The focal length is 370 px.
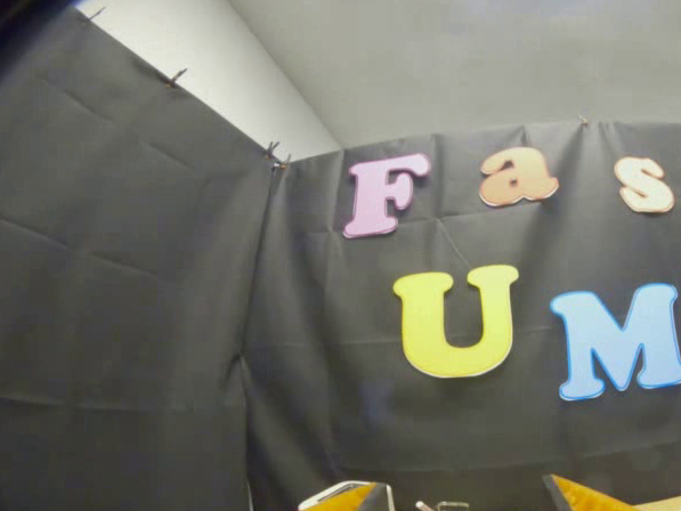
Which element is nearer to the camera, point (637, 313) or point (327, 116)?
point (637, 313)

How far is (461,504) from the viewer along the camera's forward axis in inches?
24.16

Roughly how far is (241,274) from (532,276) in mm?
993

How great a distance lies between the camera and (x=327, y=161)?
61.45 inches

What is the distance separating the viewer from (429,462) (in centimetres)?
79.6

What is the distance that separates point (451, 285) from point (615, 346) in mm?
506

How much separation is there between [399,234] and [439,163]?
1.205 ft

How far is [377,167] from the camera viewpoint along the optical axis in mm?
1412

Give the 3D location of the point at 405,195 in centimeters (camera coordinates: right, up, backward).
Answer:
(21.8, 24.0, -125.5)

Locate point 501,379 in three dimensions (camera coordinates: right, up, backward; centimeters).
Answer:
(40.0, -36.2, -81.6)

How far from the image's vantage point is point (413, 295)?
1.05m

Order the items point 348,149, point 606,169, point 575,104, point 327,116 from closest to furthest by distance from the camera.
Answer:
point 606,169 < point 348,149 < point 575,104 < point 327,116

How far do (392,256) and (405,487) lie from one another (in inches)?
31.02

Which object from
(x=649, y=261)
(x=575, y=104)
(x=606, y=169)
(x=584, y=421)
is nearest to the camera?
(x=584, y=421)

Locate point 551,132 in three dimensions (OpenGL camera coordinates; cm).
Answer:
(74.1, 56.3, -114.7)

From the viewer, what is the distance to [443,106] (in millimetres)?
2410

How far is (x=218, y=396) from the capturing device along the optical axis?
104.7cm

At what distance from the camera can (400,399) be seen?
90.7 cm

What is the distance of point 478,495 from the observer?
27.52 inches

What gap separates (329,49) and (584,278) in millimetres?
2296

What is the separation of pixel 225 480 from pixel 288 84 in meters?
2.63

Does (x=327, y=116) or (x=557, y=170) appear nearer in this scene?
(x=557, y=170)

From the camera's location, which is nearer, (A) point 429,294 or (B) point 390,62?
(A) point 429,294
